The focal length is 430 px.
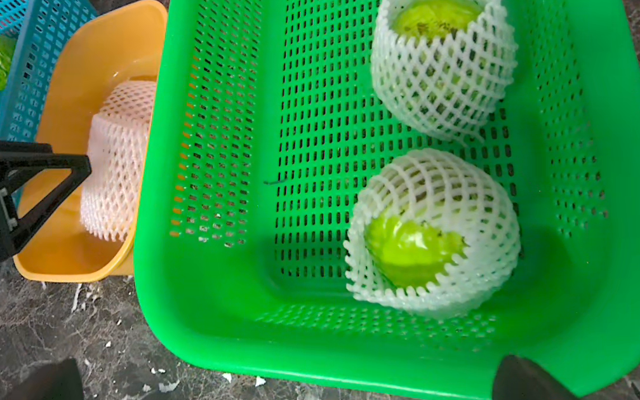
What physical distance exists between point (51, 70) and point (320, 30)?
297 mm

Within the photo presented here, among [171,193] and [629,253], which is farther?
[171,193]

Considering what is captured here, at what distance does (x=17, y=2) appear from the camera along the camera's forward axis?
0.499m

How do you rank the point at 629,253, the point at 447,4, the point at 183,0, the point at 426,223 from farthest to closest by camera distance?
the point at 183,0, the point at 447,4, the point at 426,223, the point at 629,253

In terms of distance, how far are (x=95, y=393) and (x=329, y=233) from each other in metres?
0.254

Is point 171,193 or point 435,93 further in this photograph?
point 171,193

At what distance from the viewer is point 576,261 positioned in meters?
0.223

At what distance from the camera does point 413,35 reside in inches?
9.28

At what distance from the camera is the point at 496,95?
255mm

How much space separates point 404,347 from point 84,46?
0.418 m

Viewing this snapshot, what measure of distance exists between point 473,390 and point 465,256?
47 mm

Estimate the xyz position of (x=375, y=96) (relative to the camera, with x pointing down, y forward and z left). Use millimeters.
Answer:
(-74, 322, -41)

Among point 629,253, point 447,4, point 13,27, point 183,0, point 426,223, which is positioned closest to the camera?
point 629,253

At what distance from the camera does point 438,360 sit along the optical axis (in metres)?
0.188

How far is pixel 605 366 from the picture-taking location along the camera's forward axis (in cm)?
16.4

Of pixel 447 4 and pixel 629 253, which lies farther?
pixel 447 4

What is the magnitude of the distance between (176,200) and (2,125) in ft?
0.705

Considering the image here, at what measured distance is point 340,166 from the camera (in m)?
0.322

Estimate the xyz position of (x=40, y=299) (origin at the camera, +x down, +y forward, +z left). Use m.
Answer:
(0.096, 0.438, 0.295)

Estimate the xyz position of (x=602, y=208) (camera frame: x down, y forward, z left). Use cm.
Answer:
(0.2, 18.9, -11.4)

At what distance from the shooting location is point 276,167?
34.7 centimetres

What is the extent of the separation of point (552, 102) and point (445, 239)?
108 millimetres

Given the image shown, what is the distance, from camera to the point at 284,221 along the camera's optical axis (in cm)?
33.7
